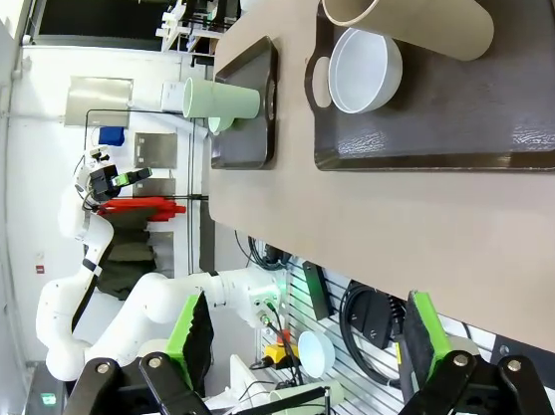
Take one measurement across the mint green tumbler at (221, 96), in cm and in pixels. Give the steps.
True size ≈ 7.4 cm
Edges: (221, 117), (222, 83)
Size in the image = √((222 - 221)² + (117 - 83)²) = 34 px
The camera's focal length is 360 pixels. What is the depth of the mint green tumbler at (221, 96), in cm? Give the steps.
Depth = focal length × true size / size in the image = 360 × 7.4 / 34 = 78.4 cm
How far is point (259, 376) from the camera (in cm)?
107.3
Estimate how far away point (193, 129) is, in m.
4.10
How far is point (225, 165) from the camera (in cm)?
96.5
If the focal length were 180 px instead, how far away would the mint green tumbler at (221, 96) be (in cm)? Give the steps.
Depth = focal length × true size / size in the image = 180 × 7.4 / 34 = 39.2 cm
